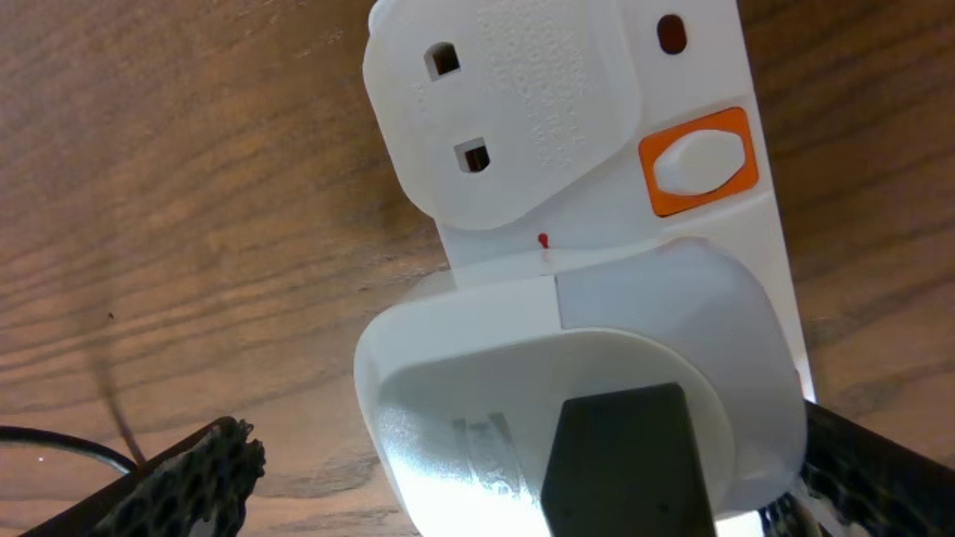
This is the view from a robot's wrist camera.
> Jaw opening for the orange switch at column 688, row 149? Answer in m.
Approximately 0.021 m.
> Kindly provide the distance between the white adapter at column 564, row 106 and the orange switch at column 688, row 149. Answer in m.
Looks like 0.024 m.
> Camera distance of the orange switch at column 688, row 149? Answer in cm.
I'd estimate 8.9 cm.
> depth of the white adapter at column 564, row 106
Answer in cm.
Maybe 8.8 cm.
